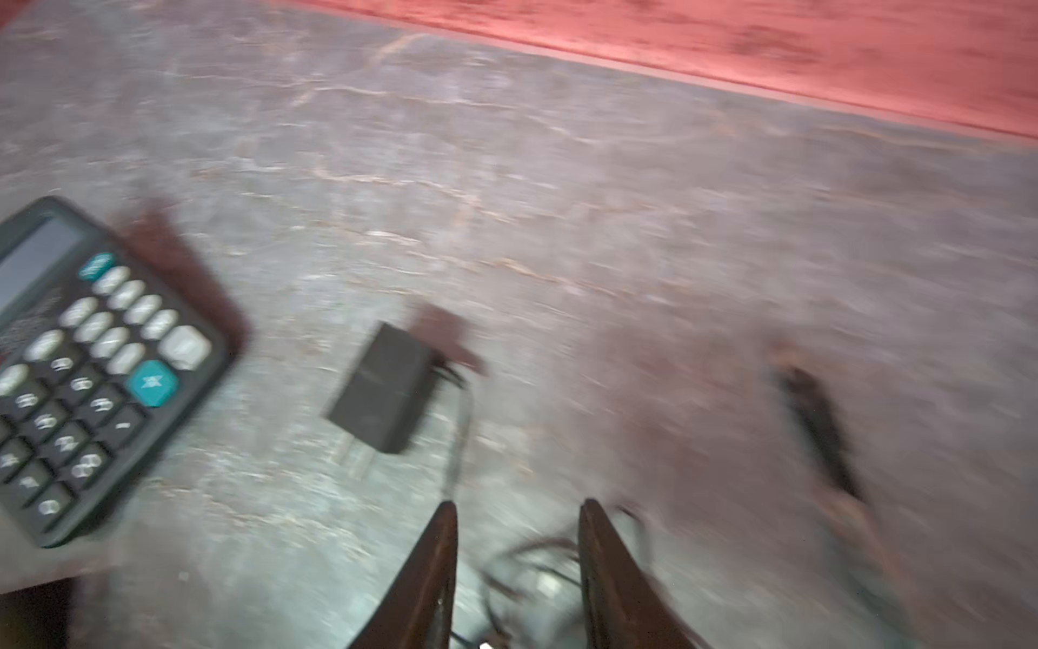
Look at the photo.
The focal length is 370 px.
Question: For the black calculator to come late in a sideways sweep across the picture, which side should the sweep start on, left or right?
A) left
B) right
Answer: B

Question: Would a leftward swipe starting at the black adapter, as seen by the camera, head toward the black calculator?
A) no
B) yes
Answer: B

